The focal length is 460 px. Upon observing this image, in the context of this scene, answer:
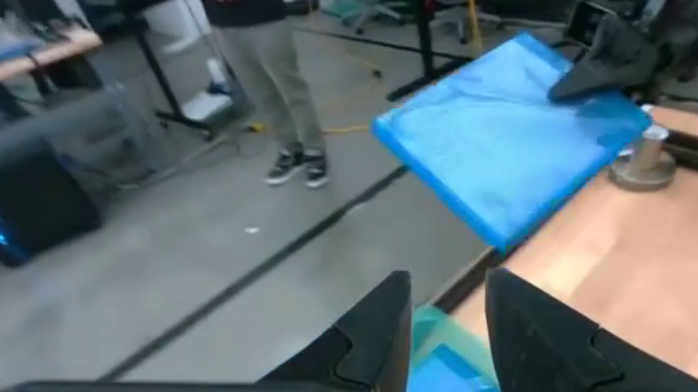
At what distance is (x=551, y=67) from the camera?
14.86 inches

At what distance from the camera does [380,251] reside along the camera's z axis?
200.6 centimetres

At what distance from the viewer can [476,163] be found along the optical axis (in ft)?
1.08

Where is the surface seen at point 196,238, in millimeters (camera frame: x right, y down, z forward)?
(-754, 215, 2380)

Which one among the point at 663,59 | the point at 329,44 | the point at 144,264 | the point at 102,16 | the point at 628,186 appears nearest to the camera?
the point at 663,59

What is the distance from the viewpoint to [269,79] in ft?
7.43

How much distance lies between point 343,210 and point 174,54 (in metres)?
3.17

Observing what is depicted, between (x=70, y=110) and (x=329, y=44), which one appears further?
(x=329, y=44)

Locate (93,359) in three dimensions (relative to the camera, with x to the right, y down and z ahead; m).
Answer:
(-0.978, 0.633, 1.850)

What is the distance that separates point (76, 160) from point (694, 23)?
3.54 m

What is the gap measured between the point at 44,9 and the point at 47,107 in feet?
1.87

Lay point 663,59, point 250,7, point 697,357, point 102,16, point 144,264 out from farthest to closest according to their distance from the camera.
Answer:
point 102,16 > point 144,264 > point 250,7 > point 697,357 > point 663,59

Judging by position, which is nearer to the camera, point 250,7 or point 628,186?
point 628,186

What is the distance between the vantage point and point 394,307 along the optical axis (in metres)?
0.08

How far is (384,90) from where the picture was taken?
338.1cm

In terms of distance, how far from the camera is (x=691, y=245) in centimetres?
57.7

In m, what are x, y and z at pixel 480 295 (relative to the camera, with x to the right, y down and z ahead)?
(0.173, 0.132, 0.591)

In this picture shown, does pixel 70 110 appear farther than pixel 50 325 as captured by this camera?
Yes

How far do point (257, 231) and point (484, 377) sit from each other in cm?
193.2

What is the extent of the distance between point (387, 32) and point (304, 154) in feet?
7.84

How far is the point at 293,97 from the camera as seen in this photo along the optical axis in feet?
7.55

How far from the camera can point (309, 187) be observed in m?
2.54

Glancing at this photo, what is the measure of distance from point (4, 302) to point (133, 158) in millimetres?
1259
